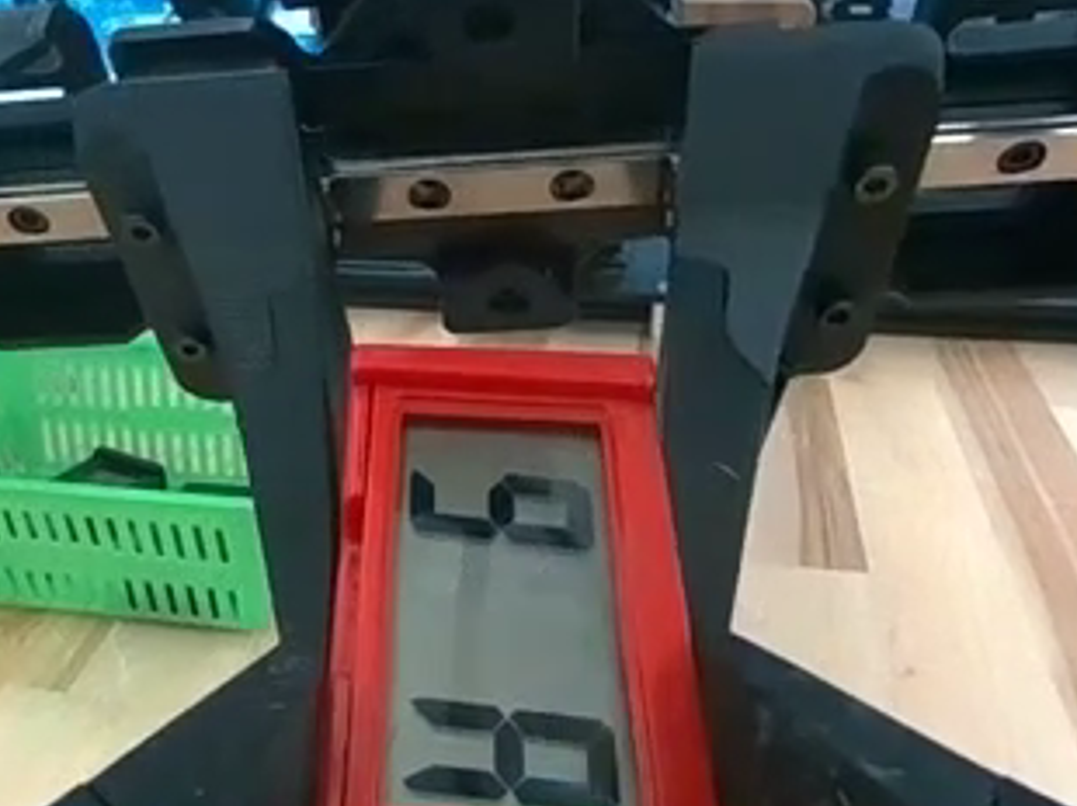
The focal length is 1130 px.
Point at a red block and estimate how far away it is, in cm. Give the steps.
Location: (508, 651)
Edge pixels: (335, 640), (689, 658)
Apparent span = √((689 - 335)² + (658 - 640)²) = 354 px
Physical span ≈ 3.3 cm
Distance = focal length × physical span / apparent span = 1130 × 3.3 / 354 = 10.5 cm
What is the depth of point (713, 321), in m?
0.129
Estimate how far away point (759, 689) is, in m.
0.091
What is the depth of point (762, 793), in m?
0.088
